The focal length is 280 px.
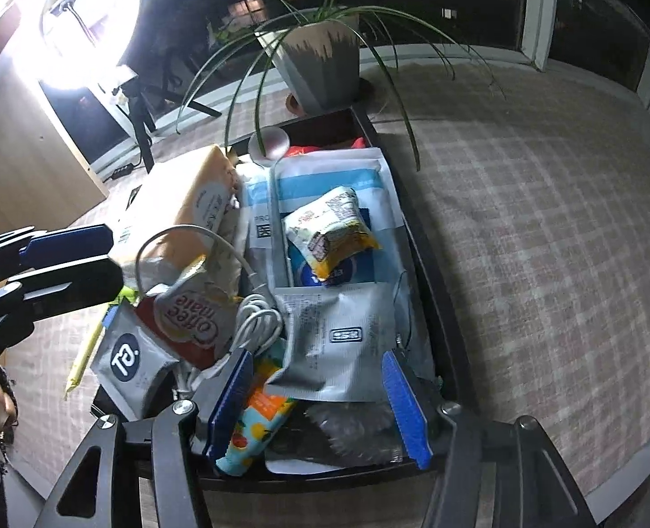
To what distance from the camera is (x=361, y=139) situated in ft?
0.86

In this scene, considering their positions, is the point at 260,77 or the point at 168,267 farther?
the point at 260,77

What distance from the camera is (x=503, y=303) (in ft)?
0.67

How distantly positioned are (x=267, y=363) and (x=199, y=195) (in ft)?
0.38

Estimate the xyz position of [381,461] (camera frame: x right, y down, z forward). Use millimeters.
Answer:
(35, 119, 133)

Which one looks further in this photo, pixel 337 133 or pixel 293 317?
pixel 337 133

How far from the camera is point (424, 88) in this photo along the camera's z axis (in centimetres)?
34.8

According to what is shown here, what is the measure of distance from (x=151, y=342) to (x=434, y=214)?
0.858 feet

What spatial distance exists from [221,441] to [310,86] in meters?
0.36

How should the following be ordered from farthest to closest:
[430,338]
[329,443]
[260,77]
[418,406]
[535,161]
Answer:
[260,77], [535,161], [430,338], [329,443], [418,406]

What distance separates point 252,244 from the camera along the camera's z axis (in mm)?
184

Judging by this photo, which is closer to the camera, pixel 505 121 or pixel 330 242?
pixel 330 242

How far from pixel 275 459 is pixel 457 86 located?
20.51 inches

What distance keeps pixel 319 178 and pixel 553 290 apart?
0.789ft

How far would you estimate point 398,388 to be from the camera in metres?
0.09

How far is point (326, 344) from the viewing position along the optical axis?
150 millimetres

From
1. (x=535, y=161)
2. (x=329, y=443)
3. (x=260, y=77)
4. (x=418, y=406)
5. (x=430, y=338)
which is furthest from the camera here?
(x=260, y=77)

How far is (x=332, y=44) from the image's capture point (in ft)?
0.80

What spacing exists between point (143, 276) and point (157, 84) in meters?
0.35

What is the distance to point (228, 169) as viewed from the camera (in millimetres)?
194

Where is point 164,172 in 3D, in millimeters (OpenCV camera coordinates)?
(-131, -77, 192)

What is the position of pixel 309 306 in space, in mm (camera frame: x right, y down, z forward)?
(-9, 25, 157)

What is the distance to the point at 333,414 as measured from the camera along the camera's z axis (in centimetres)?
14.1
